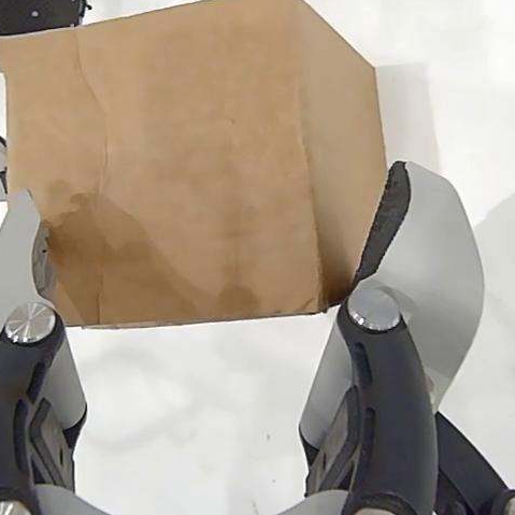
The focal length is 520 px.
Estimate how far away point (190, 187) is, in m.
0.114
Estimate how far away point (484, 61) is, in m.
0.171
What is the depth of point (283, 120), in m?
0.110
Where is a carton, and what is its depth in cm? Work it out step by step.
Location: (188, 154)
Edge pixels: (180, 5), (212, 322)
Size in the image = sqrt((212 - 180)^2 + (322 - 5)^2) = 319 px
Actual size: about 7.3 cm
Distance from the camera = focal length * actual size / size in the image = 520 * 7.3 / 319 = 11.9 cm
